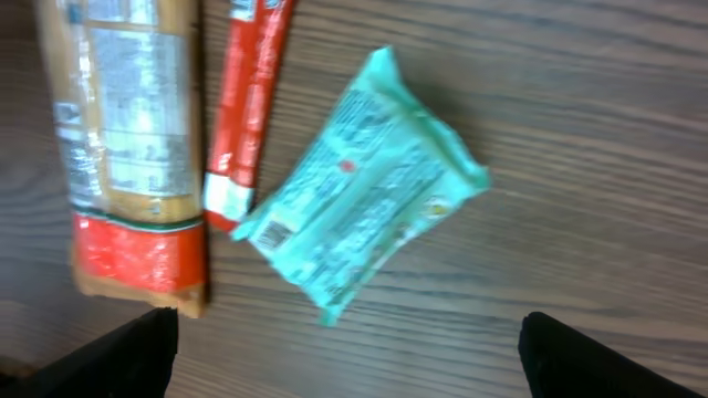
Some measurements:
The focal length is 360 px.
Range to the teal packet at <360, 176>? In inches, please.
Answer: 6.5 in
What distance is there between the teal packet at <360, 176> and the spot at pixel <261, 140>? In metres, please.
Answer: 0.063 m
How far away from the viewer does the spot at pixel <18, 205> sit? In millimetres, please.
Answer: 260 mm
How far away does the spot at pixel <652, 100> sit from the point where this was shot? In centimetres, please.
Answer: 15.0 cm
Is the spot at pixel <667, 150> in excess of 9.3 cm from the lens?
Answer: Yes
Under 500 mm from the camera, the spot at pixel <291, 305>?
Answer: Yes
